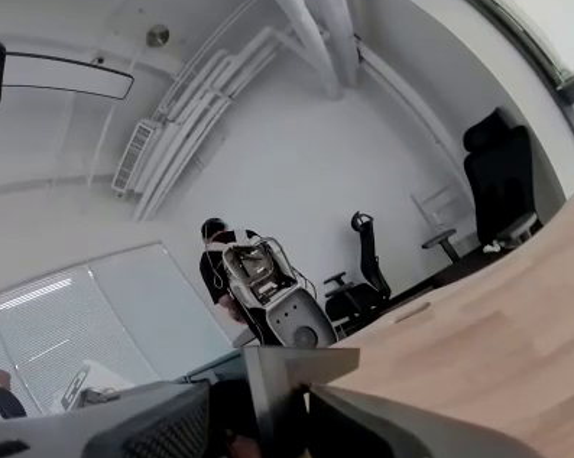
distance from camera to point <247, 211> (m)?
2.49 m
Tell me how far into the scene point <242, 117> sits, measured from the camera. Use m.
2.45 m
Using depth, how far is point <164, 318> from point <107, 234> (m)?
1.25 m
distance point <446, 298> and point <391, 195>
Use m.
1.70 m
